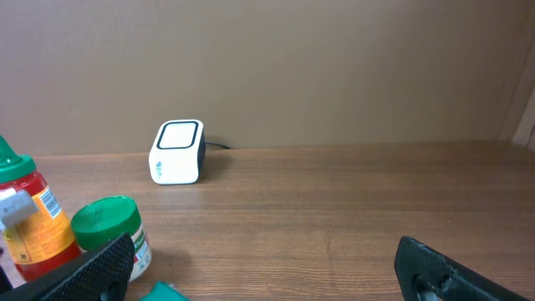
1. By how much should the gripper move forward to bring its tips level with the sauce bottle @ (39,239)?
5.5 inches
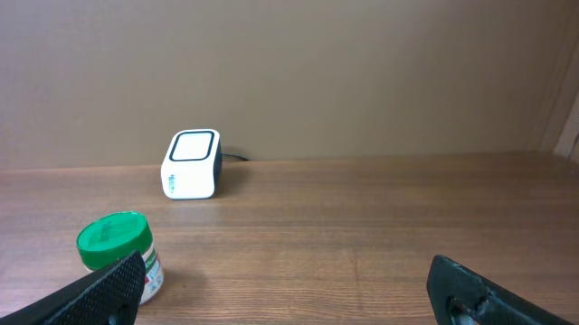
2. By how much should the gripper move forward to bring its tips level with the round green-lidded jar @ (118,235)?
6.3 inches
